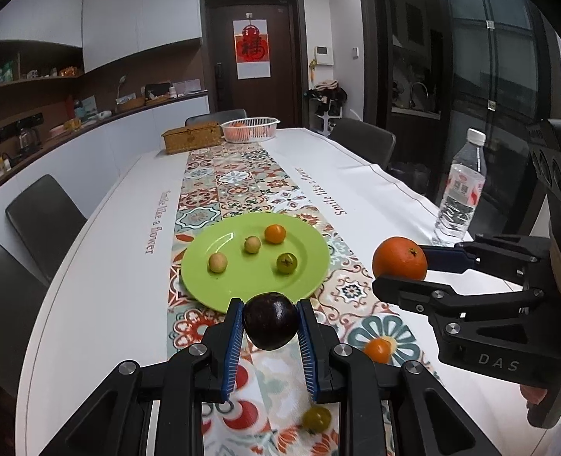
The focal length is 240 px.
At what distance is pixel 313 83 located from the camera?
2020mm

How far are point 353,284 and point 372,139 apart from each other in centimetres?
60.5

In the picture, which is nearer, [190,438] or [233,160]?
[190,438]

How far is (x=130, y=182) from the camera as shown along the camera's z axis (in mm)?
701

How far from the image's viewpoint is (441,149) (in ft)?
3.862

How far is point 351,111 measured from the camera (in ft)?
6.287

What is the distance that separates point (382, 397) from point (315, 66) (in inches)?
98.41

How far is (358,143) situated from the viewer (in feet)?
2.608

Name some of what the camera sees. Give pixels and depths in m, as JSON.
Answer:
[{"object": "dark plum", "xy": [270, 321], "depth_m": 0.100}, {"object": "green plate", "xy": [311, 268], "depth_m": 0.318}]

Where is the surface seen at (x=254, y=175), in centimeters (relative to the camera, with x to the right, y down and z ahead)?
(-7.0, -14.6, 64.0)

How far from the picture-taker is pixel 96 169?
48.57 inches

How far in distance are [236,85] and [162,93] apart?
0.733 metres

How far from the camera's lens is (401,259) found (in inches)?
5.32

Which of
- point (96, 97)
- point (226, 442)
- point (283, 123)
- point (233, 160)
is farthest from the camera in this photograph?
point (283, 123)

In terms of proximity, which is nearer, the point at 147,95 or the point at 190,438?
the point at 190,438

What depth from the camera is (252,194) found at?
54.0cm

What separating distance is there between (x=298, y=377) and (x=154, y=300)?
0.221 m

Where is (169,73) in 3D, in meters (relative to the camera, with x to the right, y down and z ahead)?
(-0.931, -1.369, 1.584)
